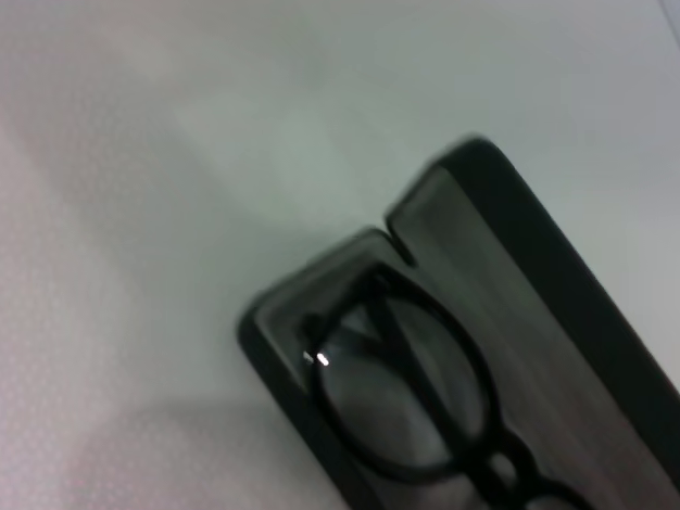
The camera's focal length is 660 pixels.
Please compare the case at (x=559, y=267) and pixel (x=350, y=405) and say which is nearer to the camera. The case at (x=559, y=267).
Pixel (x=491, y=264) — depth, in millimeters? It's about 177 mm away.
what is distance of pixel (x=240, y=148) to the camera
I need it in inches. Depth: 8.9 in.
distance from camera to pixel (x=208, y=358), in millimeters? The camera is 193 mm from pixel (x=208, y=358).
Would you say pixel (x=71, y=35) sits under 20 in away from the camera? yes
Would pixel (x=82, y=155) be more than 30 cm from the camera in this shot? no
